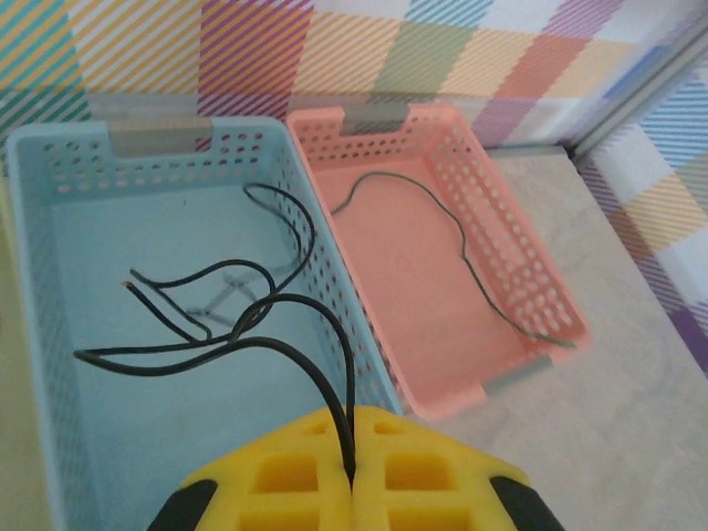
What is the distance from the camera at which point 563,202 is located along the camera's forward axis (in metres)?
0.614

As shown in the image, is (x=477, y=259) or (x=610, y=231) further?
(x=610, y=231)

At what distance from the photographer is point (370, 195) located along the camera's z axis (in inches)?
19.41

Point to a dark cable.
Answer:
[464,236]

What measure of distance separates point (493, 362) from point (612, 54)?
1.377 feet

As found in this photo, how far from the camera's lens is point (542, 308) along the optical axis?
43.8 centimetres

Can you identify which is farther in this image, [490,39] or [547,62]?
[547,62]

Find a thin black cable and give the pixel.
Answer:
(258, 344)

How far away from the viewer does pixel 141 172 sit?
376 mm

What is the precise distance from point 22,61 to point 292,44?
202mm

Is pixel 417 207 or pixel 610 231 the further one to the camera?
pixel 610 231

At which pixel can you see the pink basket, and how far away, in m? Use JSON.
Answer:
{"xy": [531, 277], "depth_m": 0.444}

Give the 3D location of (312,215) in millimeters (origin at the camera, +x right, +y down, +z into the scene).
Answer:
(-30, -44, 366)

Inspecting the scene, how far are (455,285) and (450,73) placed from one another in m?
0.233

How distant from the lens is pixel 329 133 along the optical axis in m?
0.438

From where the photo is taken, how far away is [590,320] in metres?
0.524

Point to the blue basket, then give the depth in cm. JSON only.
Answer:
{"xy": [144, 138], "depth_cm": 34.7}

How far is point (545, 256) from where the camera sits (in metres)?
0.430

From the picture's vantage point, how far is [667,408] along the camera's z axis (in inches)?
19.71

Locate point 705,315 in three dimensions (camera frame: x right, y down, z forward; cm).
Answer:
(50.2, 6.9, 60.3)
